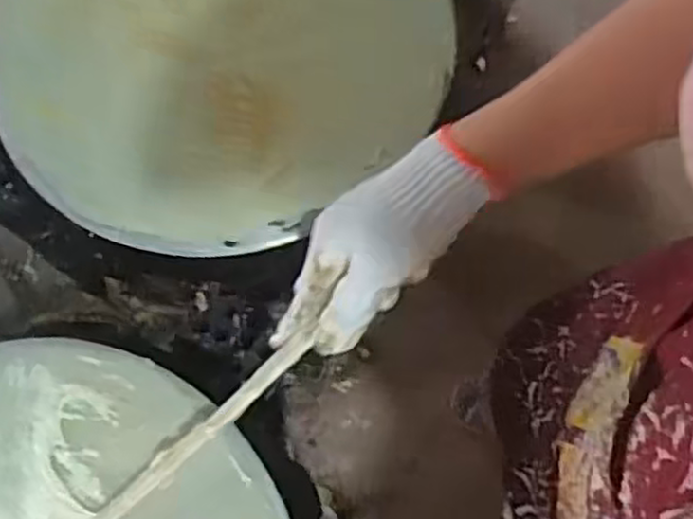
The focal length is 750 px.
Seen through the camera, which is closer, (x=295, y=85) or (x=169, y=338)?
(x=295, y=85)

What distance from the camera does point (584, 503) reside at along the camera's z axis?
1.605ft

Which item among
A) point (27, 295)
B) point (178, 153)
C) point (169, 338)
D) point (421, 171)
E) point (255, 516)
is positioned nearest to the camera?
point (421, 171)

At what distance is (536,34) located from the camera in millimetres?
1683

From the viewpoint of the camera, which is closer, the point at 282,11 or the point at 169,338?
the point at 282,11

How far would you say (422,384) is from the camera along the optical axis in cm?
147.1

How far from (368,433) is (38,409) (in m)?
0.878

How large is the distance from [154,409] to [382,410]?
91.4 centimetres

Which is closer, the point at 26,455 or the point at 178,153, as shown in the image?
the point at 26,455

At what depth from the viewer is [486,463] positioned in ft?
4.572

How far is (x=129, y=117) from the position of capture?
611mm

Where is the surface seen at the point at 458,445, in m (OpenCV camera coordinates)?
(0.199, 0.332, 1.385)

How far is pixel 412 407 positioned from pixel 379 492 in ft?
0.546

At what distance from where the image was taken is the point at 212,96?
616 millimetres

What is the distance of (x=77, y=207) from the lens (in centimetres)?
58.4

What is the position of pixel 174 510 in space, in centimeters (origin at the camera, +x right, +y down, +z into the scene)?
(-11.4, 16.6, 50.7)

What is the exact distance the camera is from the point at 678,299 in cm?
49.8

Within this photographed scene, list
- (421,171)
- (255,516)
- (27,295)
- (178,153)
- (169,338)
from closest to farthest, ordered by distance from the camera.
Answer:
(421,171) → (255,516) → (178,153) → (169,338) → (27,295)

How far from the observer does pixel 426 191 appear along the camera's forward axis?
437 mm

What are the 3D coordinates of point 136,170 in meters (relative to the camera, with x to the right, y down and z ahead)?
(-0.168, -0.071, 0.592)

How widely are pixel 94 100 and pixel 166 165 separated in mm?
91

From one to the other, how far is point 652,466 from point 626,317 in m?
0.154

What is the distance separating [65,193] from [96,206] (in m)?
0.029
